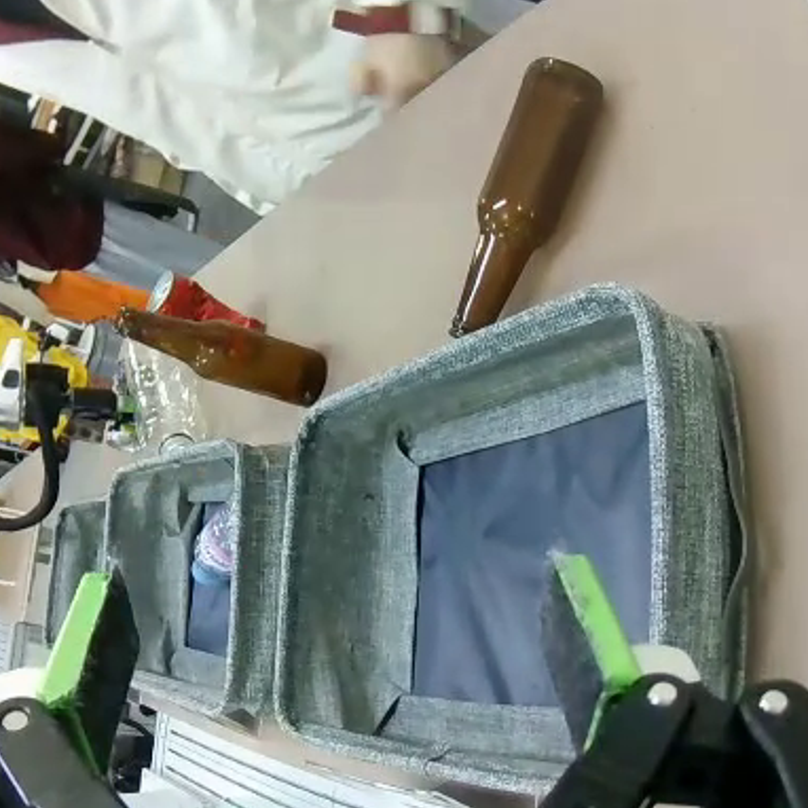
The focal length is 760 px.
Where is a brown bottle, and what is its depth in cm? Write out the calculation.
Pixel: (557, 106)
Endpoints: (482, 188), (560, 217)
Apparent size = sqrt((560 - 482)^2 + (217 - 188)^2) = 83 px
Physical size: about 5.4 cm
Depth = focal length * physical size / apparent size = 760 * 5.4 / 83 = 49.4 cm
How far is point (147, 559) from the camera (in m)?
0.819
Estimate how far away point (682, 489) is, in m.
0.282
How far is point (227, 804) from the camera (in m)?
0.901
